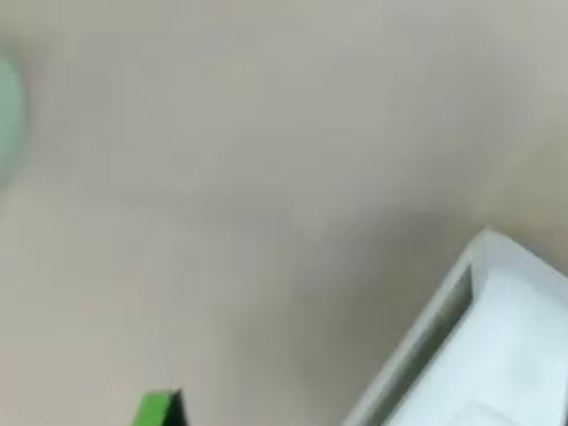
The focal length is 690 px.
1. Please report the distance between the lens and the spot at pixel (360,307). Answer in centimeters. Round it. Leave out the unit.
28
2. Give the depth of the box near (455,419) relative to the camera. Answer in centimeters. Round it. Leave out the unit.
20
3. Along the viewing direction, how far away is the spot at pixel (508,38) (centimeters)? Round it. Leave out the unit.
24
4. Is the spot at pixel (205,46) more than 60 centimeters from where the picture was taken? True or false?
False
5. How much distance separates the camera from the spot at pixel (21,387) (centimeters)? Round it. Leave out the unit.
35
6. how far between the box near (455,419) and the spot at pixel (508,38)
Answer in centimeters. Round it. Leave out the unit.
14
